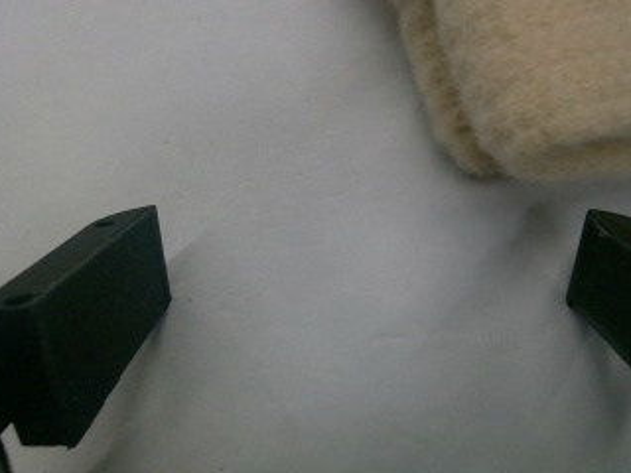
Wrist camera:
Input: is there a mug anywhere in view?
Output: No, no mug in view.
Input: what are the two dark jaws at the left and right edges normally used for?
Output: They close together to grip and hold objects.
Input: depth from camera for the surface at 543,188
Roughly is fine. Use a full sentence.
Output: The surface at 543,188 has a depth from the camera of 11 cm.
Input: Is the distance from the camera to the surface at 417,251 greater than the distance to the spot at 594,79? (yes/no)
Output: Yes
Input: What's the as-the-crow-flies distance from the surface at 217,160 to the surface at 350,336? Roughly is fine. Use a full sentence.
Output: The straight-line distance between the surface at 217,160 and the surface at 350,336 is 6 cm.
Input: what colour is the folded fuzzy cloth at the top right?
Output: Beige / light tan
